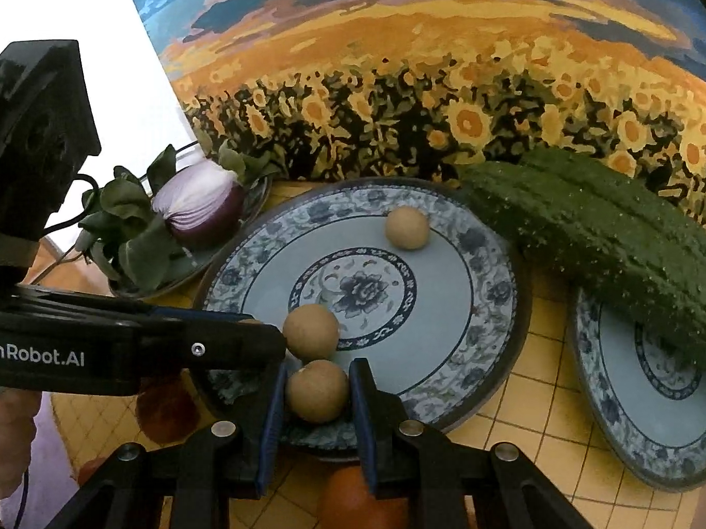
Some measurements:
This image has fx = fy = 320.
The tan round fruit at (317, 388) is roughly 1 in across.
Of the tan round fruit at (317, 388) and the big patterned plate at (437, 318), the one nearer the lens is the tan round fruit.
